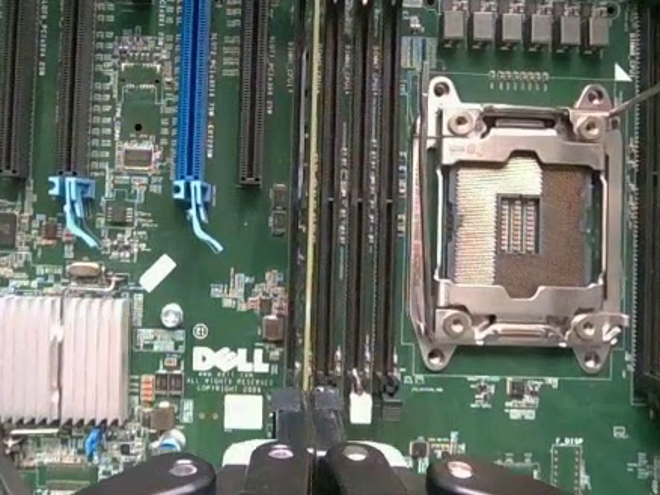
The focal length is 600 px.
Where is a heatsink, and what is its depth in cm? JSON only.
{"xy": [59, 347], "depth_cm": 19.8}
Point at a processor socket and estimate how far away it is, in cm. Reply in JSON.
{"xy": [517, 261], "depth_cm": 20.8}
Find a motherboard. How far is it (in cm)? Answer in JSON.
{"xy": [333, 147], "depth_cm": 20.9}
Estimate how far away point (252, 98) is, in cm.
20.7
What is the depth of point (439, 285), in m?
0.206
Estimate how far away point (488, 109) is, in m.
0.208
